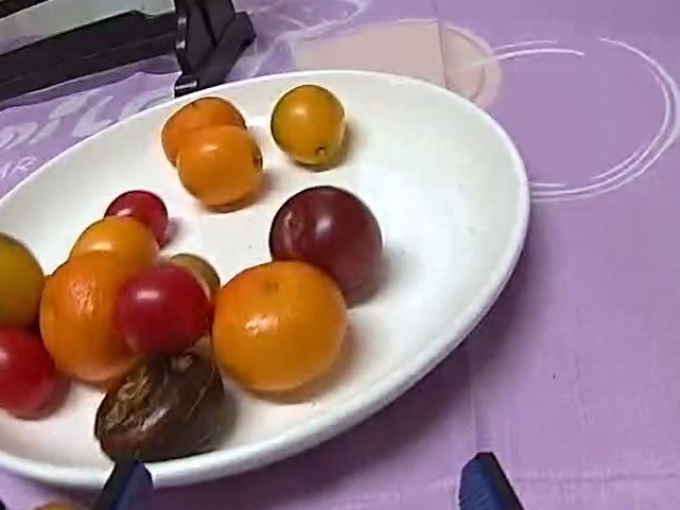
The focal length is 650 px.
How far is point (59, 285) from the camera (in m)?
0.216
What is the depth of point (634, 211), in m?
0.229
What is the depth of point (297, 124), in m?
0.299
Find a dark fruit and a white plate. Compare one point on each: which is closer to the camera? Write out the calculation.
Dark fruit: pixel (321, 226), depth: about 21.7 cm
White plate: pixel (439, 177), depth: about 27.3 cm
Comparison: 21.7 < 27.3
Closer: dark fruit
